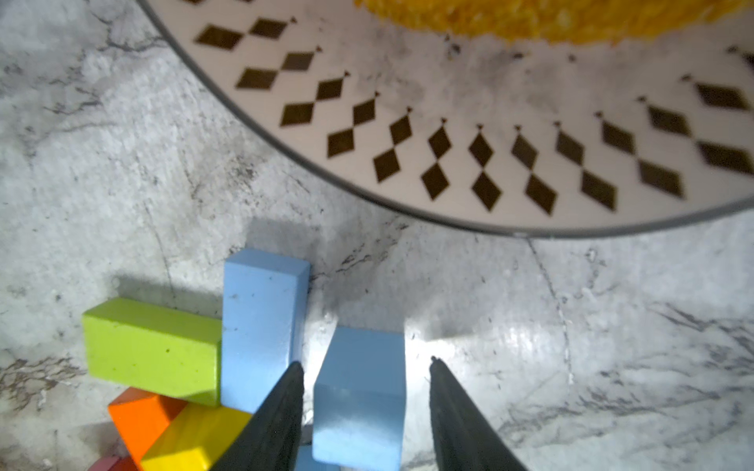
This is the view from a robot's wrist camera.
Which side of the blue brick seen at <359, 386>, left or right, should a spoon go if it must sit between the blue brick seen at <359, 386> and the green brick seen at <153, 347> in the picture? left
To move the green brick seen at <153, 347> toward the middle of the image, do I slide it left or right? right
In this photo, which edge of the blue brick seen at <359, 386> faces toward the orange brick seen at <142, 413>: left or right? left
If the camera panned left, would the orange brick seen at <142, 413>'s distance from the centre of the view grow? no
